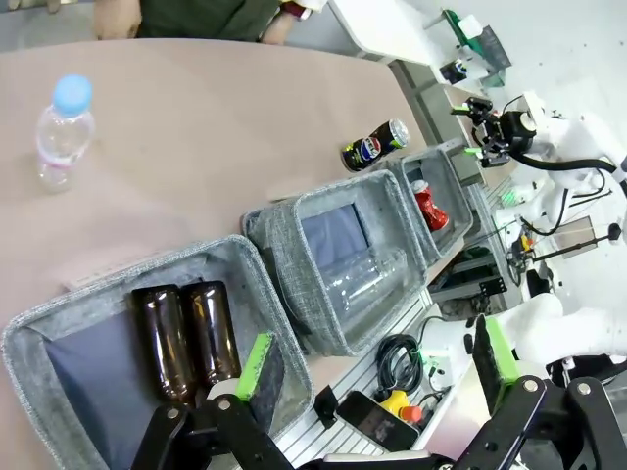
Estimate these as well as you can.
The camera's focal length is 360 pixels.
depth reading for the spot at pixel (49, 116): 9 in
depth reading for the spot at pixel (611, 208): 90 in
depth reading for the spot at pixel (125, 109): 16 in
depth reading for the spot at pixel (513, 420): 3 in
